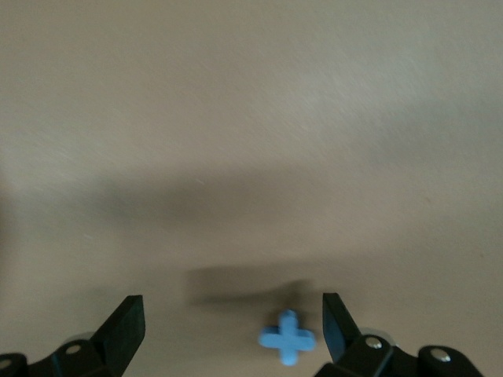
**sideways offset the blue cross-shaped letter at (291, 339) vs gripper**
Right 0.032 metres.

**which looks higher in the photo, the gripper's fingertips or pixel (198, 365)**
The gripper's fingertips.

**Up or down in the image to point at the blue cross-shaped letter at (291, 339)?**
Down.

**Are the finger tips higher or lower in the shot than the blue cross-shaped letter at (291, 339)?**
Higher.

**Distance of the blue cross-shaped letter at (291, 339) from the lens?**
0.167 metres.

